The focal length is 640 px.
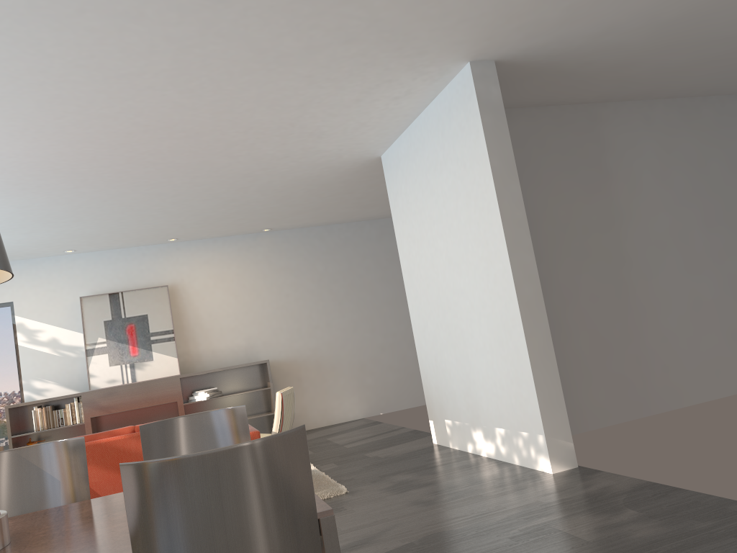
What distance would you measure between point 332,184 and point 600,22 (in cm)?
396

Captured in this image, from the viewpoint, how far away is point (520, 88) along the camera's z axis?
571cm

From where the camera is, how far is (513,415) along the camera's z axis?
5.02 m

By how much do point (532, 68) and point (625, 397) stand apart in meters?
3.17

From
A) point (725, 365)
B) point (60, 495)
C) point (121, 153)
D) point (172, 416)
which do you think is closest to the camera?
point (60, 495)

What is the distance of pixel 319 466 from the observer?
654 cm

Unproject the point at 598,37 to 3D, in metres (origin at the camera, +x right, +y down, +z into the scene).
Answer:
(1.77, -1.80, 4.91)

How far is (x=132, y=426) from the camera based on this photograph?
474 cm

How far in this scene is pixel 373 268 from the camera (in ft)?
34.5

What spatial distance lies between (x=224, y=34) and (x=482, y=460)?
3.90 metres

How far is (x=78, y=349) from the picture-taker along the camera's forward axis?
29.7 ft

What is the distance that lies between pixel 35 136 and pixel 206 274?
16.3 feet

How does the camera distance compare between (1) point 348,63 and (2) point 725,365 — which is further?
(2) point 725,365

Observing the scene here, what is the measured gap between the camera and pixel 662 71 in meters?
5.93

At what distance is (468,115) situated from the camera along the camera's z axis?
5066 mm

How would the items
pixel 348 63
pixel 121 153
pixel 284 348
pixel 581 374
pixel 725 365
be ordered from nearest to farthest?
pixel 348 63 < pixel 121 153 < pixel 581 374 < pixel 725 365 < pixel 284 348

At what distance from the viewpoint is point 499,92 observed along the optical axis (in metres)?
4.97

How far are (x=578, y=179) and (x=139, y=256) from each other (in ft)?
20.9

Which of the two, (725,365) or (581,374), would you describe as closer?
(581,374)

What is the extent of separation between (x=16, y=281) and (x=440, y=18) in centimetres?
746

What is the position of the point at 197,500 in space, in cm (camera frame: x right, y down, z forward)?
(-41, 54, 151)

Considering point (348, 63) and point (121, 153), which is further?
point (121, 153)

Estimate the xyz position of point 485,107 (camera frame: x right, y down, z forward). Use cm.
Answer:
(90, -126, 491)
